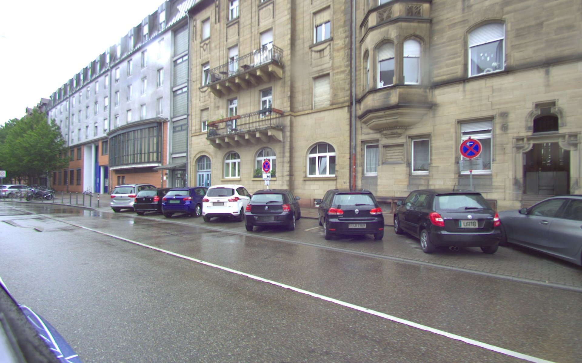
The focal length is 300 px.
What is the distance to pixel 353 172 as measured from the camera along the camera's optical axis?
15129 millimetres

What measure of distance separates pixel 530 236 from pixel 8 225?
1680 cm

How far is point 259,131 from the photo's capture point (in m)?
17.8

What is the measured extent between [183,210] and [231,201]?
3.02 m

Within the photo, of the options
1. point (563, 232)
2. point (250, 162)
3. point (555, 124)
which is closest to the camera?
point (563, 232)

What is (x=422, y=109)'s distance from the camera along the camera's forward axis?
41.8 feet

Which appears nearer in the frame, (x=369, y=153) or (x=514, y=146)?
(x=514, y=146)

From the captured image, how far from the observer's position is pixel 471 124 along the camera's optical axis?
39.4ft

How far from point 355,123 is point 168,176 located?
1914 centimetres

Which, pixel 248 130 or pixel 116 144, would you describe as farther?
pixel 116 144

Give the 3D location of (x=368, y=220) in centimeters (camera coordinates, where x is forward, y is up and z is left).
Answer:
(828, -108, -224)

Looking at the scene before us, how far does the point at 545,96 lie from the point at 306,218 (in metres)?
9.70

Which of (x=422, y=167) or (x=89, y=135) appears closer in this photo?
(x=422, y=167)

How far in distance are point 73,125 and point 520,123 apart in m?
57.5

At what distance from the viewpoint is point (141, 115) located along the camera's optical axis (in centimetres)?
3201

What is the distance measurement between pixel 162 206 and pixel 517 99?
1510cm

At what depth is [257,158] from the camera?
19.6 meters

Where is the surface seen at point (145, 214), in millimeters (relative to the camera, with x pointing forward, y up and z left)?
(17019, -1859, 7964)

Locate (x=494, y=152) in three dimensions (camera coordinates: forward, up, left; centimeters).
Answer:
(1136, 103, -782)

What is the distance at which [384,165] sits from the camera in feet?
46.3

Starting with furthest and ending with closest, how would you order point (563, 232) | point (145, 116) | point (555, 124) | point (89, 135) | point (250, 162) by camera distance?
point (89, 135)
point (145, 116)
point (250, 162)
point (555, 124)
point (563, 232)

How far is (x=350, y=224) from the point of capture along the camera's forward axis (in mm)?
8402

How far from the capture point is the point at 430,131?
42.0 ft
